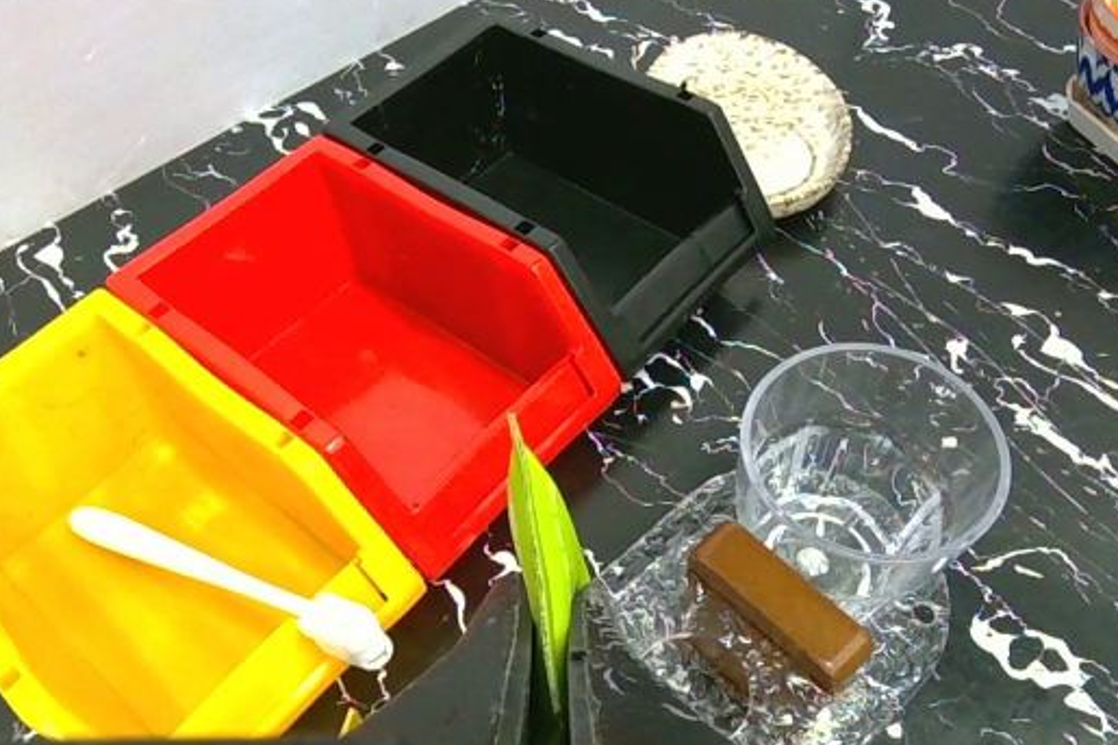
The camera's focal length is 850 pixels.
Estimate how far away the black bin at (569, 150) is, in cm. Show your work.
Actual span ≈ 18.4 cm
Edge pixels: (436, 50), (721, 280)
Span in pixels = √((721 − 436)² + (280 − 50)²) = 366 px
Depth = focal length × actual span ÷ span in pixels = 850 × 18.4 ÷ 366 = 42.7 cm
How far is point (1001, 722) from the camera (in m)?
0.31
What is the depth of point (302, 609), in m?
0.29
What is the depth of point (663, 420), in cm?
39.1
